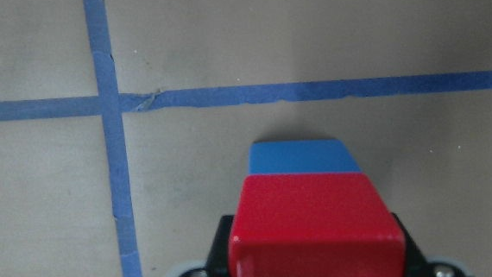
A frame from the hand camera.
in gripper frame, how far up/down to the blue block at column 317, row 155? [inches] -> 1 up
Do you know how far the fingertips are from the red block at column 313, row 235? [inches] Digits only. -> 2
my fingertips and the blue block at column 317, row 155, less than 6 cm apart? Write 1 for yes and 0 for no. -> 1
